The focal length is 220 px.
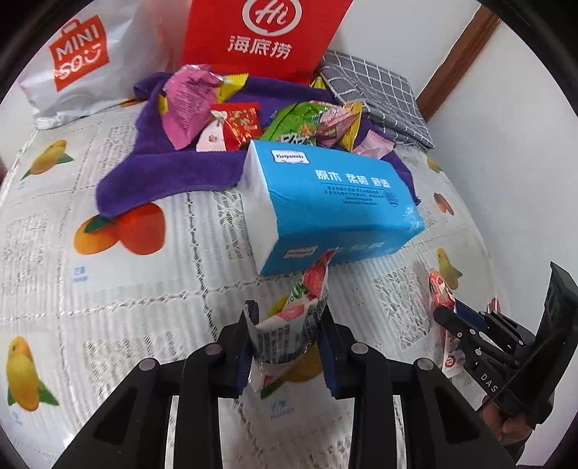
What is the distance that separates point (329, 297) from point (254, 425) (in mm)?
114

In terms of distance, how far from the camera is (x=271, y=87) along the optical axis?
0.283m

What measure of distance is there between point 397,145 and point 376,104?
11.1 cm

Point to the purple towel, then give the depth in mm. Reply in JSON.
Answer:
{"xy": [151, 173], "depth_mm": 144}

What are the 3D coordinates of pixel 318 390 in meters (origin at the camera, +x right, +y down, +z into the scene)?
(0.024, 0.099, 0.135)

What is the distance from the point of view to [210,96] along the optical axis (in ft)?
0.586

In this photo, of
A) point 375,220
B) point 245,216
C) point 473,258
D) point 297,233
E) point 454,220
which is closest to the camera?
point 297,233

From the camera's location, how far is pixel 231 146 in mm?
187

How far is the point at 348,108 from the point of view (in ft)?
0.800

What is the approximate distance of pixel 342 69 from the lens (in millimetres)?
343

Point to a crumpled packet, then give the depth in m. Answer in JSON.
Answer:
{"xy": [289, 320], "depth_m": 0.081}

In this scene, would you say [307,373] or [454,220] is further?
[454,220]

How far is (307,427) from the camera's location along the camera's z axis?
0.118m

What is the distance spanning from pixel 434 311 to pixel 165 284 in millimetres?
241

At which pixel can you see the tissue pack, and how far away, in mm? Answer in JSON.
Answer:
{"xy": [325, 205], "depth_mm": 138}

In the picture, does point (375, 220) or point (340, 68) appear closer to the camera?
point (375, 220)

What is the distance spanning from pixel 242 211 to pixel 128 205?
0.101 meters

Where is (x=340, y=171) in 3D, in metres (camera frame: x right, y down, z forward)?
(0.042, -0.061, 0.160)

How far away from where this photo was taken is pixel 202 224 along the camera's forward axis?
169 millimetres

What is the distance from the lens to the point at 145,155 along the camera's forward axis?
0.136 meters
